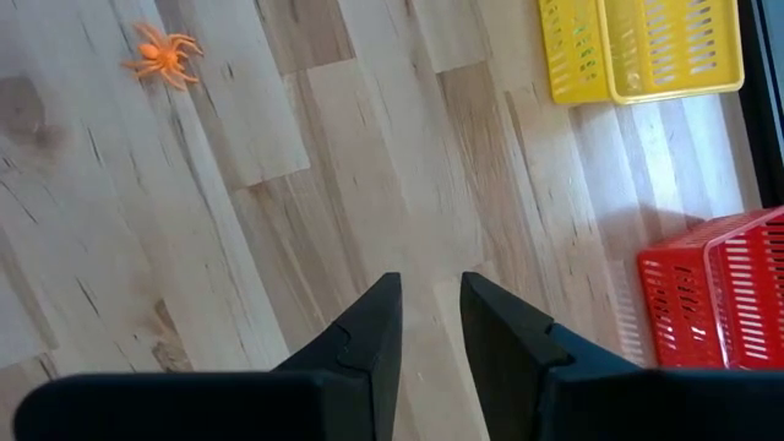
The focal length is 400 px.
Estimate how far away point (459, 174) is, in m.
0.243
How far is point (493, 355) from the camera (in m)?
0.081
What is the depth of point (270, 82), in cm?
20.4
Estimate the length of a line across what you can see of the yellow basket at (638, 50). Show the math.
Real span ≈ 11.7 cm
Opposite edges: (546, 52), (740, 52)
Span in pixels = 740 - 546 = 194 px
